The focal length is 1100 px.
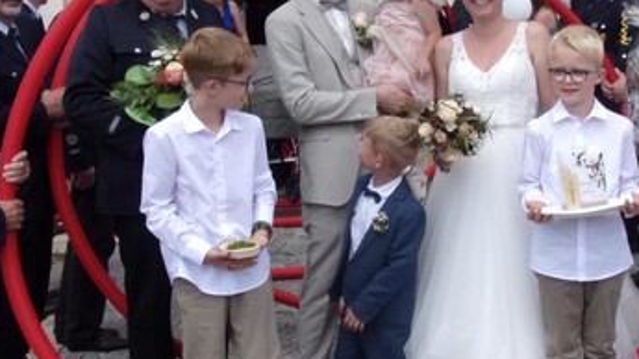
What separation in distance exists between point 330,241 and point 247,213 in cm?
57

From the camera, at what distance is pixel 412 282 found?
168 inches

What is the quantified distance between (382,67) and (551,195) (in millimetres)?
971

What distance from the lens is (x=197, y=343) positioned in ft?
12.8

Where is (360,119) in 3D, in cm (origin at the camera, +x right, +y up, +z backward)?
(16, 24, -438)

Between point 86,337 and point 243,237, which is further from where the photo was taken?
point 86,337

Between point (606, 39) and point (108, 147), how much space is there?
344cm

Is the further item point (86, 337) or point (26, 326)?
point (86, 337)

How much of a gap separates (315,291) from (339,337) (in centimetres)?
21

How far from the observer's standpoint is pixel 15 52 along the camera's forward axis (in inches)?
185

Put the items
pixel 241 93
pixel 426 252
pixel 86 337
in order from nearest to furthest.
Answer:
pixel 241 93, pixel 426 252, pixel 86 337

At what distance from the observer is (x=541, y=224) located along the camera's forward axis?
4158 millimetres

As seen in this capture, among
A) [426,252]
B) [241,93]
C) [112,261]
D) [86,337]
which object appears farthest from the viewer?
[112,261]

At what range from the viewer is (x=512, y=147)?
441 cm

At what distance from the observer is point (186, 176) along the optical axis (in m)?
3.86

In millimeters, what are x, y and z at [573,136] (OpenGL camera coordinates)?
(944, 162, -4045)

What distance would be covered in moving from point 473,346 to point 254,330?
90 cm

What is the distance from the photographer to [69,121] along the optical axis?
4.45 meters

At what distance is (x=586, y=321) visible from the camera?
13.7ft

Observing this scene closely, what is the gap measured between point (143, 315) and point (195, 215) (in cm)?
67

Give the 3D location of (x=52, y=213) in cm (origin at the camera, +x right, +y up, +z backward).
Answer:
(-119, -15, -495)

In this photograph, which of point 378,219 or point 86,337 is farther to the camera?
point 86,337

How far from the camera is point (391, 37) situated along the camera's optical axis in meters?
4.64
